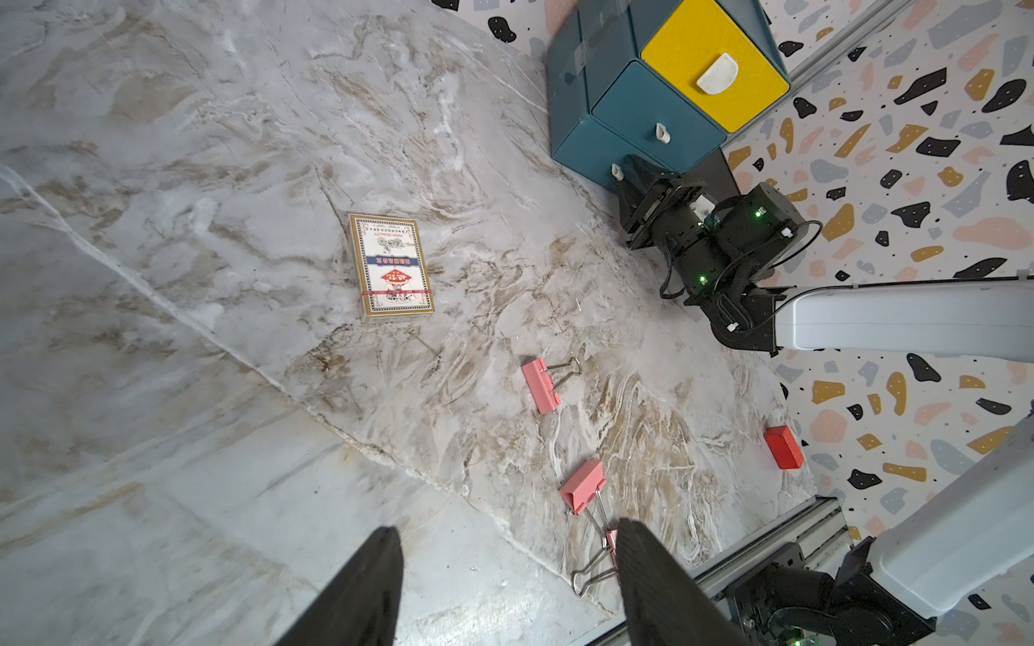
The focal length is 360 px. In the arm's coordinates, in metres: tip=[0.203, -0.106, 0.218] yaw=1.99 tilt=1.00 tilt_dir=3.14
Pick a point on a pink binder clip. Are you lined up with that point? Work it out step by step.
Pink binder clip: at (540, 382)
Spot straight below the gripper: (351, 518)
Gap right in the picture ≈ 0.154 m
Gap up in the picture ≈ 0.112 m
Picture right, in the arm's axes = (cos(yaw), sin(yaw)) = (cos(1.99), sin(1.99)) = (-0.407, 0.913)
Picture up, in the arm's axes = (-sin(yaw), cos(yaw)) = (-0.913, -0.407)
Move = gap right · picture right + gap up · picture up = 0.154 · (-0.407, 0.913) + 0.112 · (-0.913, -0.407) = (-0.165, 0.095) m
Goal = tip + move = (0.203, -0.106) + (-0.165, 0.095) = (0.038, -0.011) m
Distance to move = √((-0.165)² + 0.095²) = 0.190 m
Lined up (within 0.02 m)? 0.190 ≥ 0.02, so no
